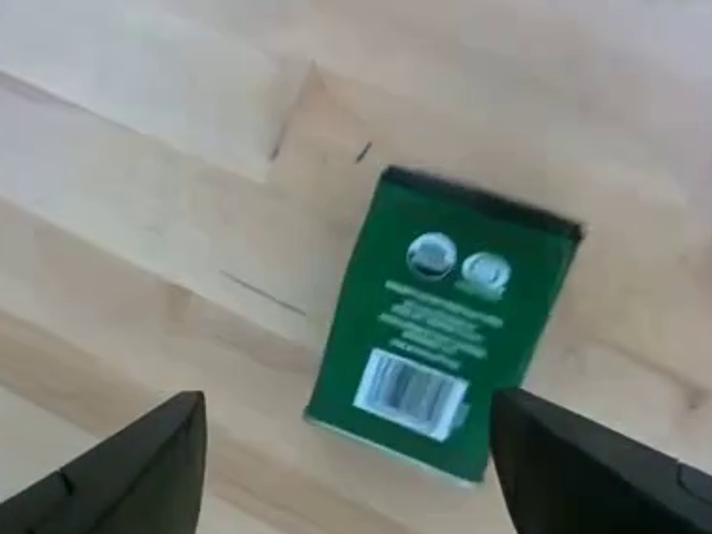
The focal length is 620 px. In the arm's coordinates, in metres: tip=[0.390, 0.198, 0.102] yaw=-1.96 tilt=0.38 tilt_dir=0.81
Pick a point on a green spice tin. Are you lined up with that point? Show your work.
Green spice tin: at (444, 327)
Going straight down, the gripper lands at: (430, 331)
Offset right in the image ≈ 0.004 m
Offset up in the image ≈ 0.002 m
Image right, in the arm's axes = (cos(yaw), sin(yaw)) = (cos(-1.96), sin(-1.96)) = (-0.379, -0.925)
Image up, in the arm's axes = (-sin(yaw), cos(yaw)) = (0.925, -0.379)
Move = offset right × image right + offset up × image up = 0.004 × (-0.379, -0.925) + 0.002 × (0.925, -0.379) = (0.000, -0.004) m
Target = tip + move = (0.390, 0.198) + (0.000, -0.004) = (0.390, 0.194) m
Distance to move = √(0.000² + (-0.004)²) = 0.004 m
Lined up (within 0.02 m)? 0.004 < 0.02, so yes
